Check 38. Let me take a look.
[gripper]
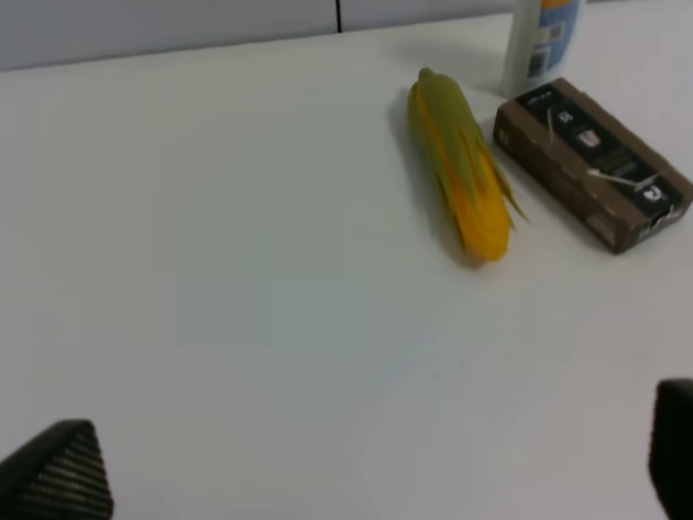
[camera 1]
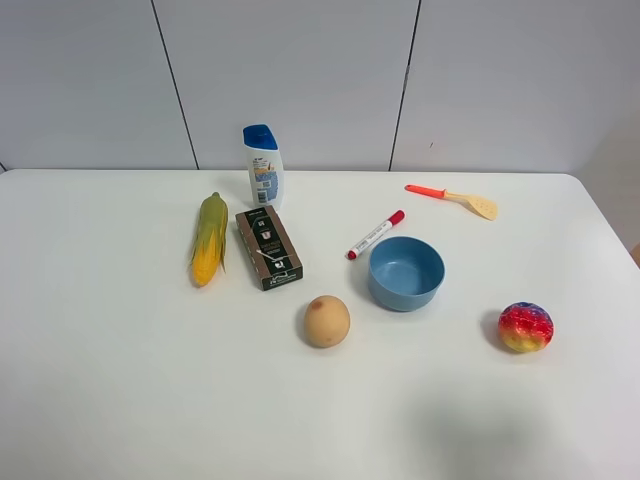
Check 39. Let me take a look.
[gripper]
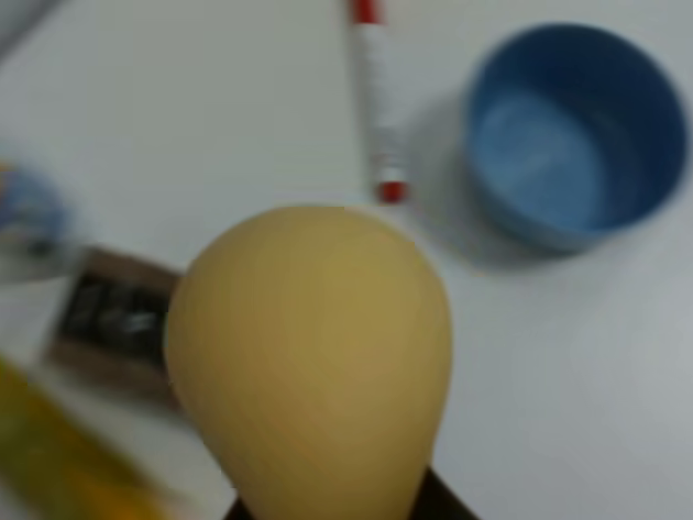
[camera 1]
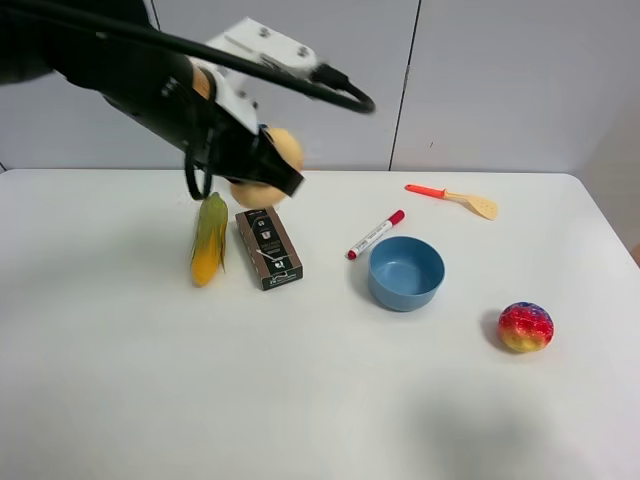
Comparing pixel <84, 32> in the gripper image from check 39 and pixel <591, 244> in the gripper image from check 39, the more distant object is pixel <84, 32> in the gripper image from check 39.
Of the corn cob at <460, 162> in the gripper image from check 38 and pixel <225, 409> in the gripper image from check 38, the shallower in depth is pixel <225, 409> in the gripper image from check 38.
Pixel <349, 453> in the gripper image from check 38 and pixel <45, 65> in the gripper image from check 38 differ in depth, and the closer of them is pixel <349, 453> in the gripper image from check 38.
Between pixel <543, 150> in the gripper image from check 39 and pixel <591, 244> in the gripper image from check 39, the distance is 0.074 m.
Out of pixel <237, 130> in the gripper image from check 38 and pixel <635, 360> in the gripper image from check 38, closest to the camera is pixel <635, 360> in the gripper image from check 38.
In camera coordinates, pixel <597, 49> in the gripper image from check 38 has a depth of 0.666 m.
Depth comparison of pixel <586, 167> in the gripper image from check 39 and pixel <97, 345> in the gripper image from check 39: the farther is pixel <586, 167> in the gripper image from check 39.
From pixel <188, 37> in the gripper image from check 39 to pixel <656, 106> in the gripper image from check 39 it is 0.276 m.
